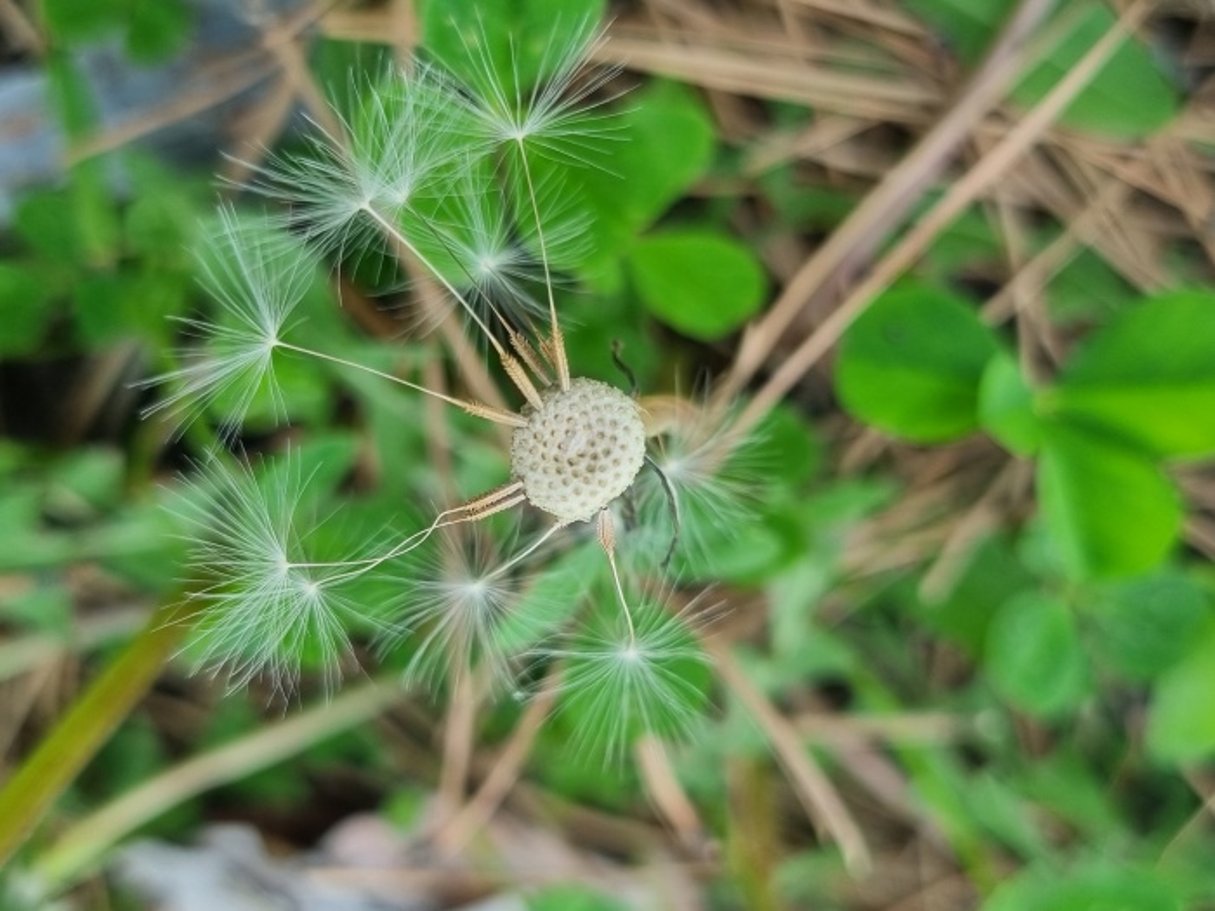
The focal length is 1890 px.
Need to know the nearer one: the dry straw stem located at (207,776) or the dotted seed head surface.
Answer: dotted seed head surface
